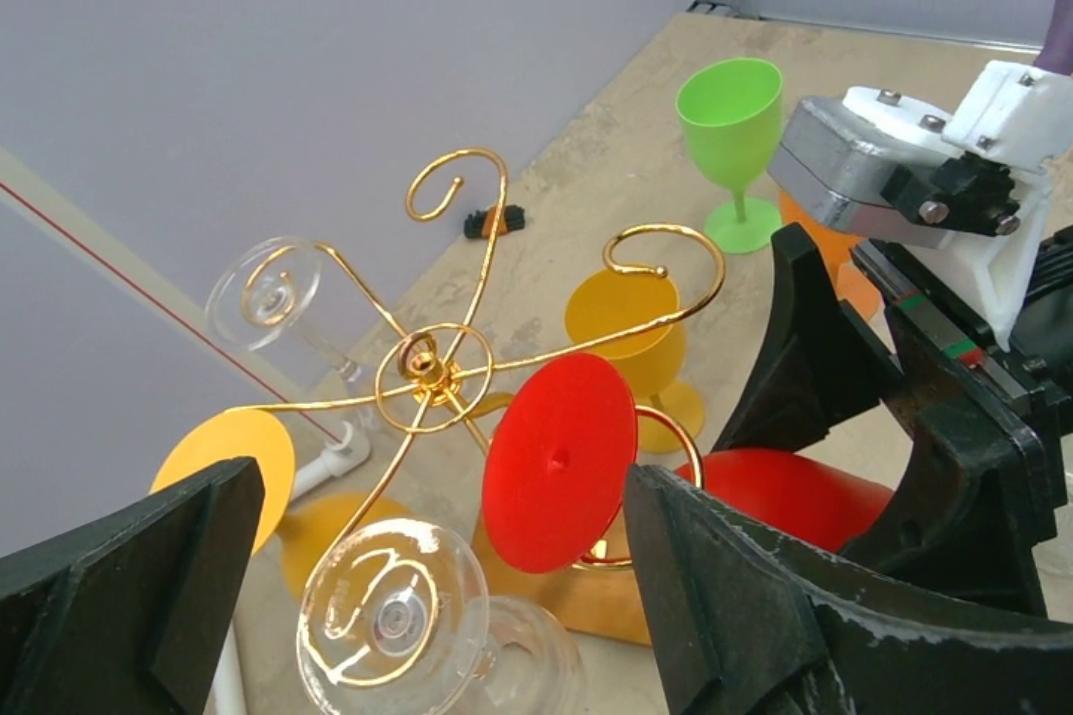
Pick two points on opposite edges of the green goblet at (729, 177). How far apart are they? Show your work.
Physical span: about 18.2 cm
Edges: (729, 60), (729, 252)
Span in the image = 252 - 60 = 192 px
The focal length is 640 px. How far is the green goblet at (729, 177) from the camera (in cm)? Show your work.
Depth = focal length * physical span / span in the image = 640 * 18.2 / 192 = 60.7 cm
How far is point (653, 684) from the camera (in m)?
0.469
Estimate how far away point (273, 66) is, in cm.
58.4
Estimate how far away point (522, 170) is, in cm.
83.6
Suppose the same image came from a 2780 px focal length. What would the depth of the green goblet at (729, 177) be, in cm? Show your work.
Depth = focal length * physical span / span in the image = 2780 * 18.2 / 192 = 263.5 cm
